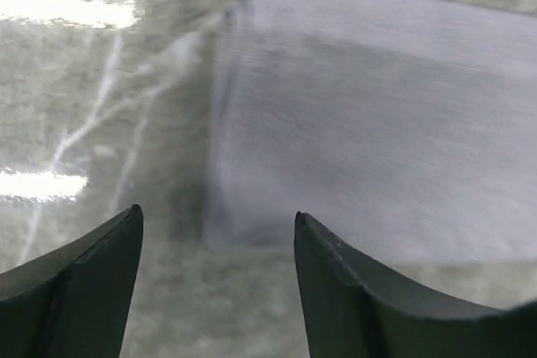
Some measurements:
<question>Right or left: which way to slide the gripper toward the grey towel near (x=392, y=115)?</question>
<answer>The side of the gripper that the grey towel near (x=392, y=115) is on is the right.</answer>
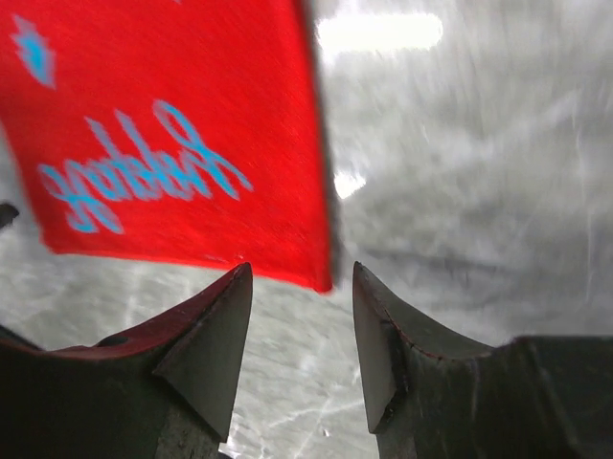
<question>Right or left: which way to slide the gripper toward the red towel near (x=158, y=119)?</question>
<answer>The side of the gripper that the red towel near (x=158, y=119) is on is the left.</answer>
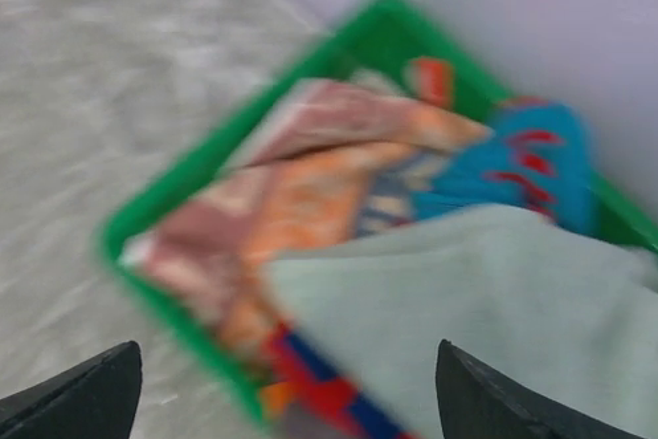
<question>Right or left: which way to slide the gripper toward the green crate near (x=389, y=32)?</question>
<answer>The side of the gripper that the green crate near (x=389, y=32) is on is the right.</answer>
